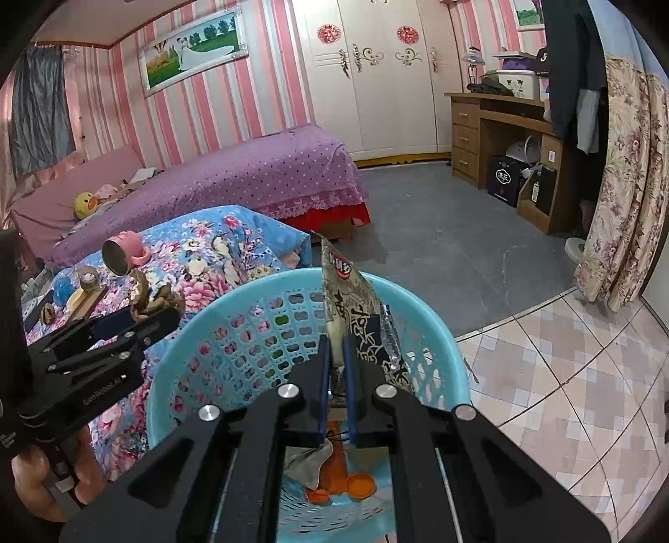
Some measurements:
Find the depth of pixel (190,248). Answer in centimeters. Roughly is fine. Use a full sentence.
In camera coordinates, pixel (190,248) has a depth of 36 cm.
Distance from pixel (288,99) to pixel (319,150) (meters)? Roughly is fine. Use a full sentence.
Pixel (288,99) lies at a distance from pixel (319,150) of about 2.00 m.
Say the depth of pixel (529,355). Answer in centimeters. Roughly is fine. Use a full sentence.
Pixel (529,355) sits 60 cm from the camera.
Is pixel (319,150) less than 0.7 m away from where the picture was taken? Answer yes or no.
no
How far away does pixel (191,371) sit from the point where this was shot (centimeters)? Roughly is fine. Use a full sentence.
The estimated depth of pixel (191,371) from the camera is 21 cm.
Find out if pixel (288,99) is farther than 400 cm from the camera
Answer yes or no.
no
